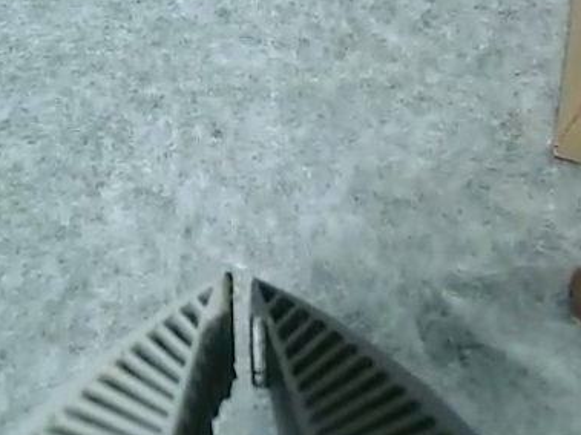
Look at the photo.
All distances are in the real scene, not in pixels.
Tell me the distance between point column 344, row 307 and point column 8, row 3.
5.9 inches
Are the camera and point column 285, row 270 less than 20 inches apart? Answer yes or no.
yes
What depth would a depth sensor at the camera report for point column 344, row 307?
7.2 inches
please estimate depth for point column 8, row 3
9.0 inches
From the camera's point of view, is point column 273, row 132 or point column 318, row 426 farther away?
point column 273, row 132
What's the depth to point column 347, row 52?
8.5 inches
